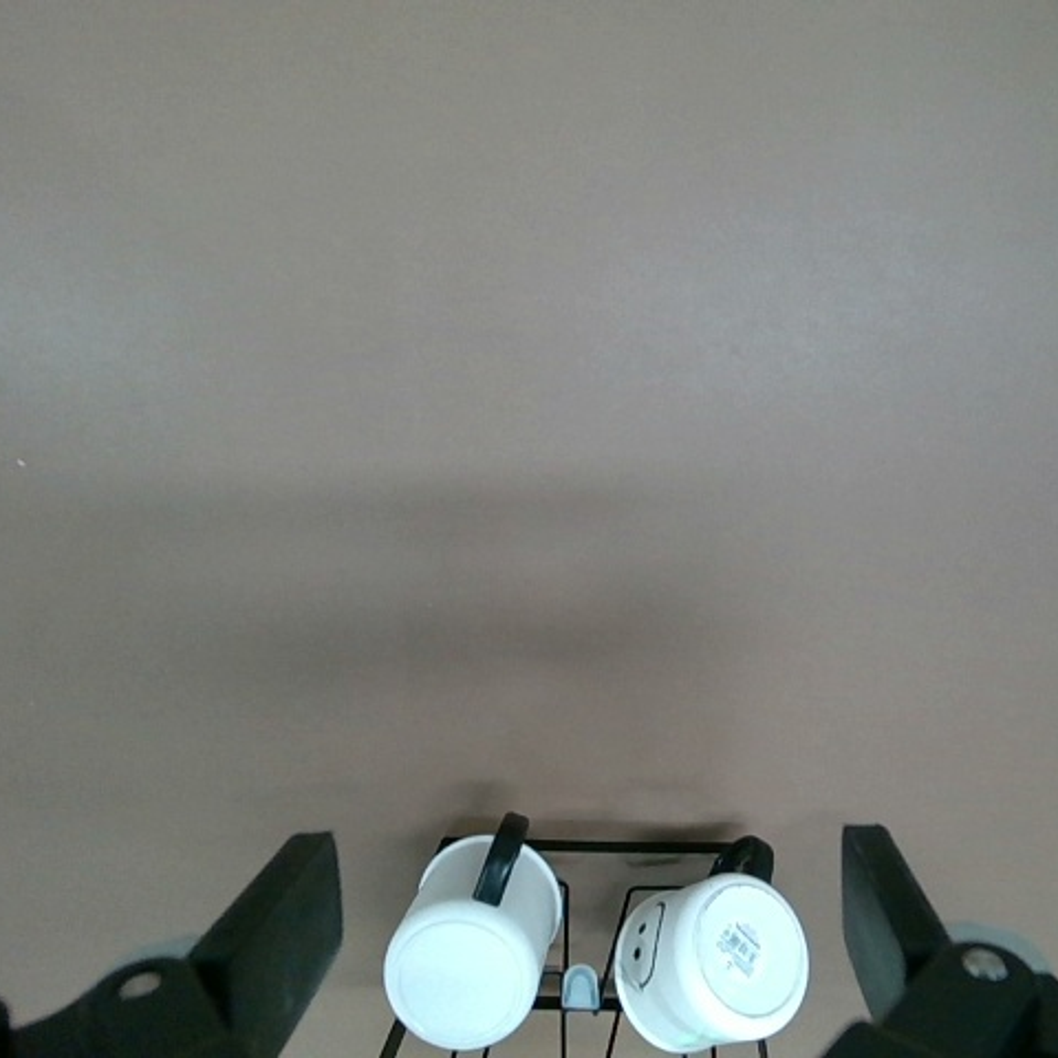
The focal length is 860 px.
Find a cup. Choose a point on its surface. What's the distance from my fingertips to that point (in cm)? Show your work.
Where the fingertips would meet: pixel (593, 843), depth ~ 16.4 cm
Cup: pixel (463, 959), depth ~ 48.3 cm
Ahead = object depth - fingertip depth = 48.3 - 16.4 = 31.9 cm
Right of the fingertips ~ -9.5 cm
Down from the fingertips ~ 18.4 cm
Total distance = sqrt(ahead**2 + right**2 + down**2) = sqrt(31.9**2 + (-9.5)**2 + 18.4**2) = 38.0 cm
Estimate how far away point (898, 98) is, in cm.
53.0
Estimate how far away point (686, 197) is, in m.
0.542
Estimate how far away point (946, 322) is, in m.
0.554
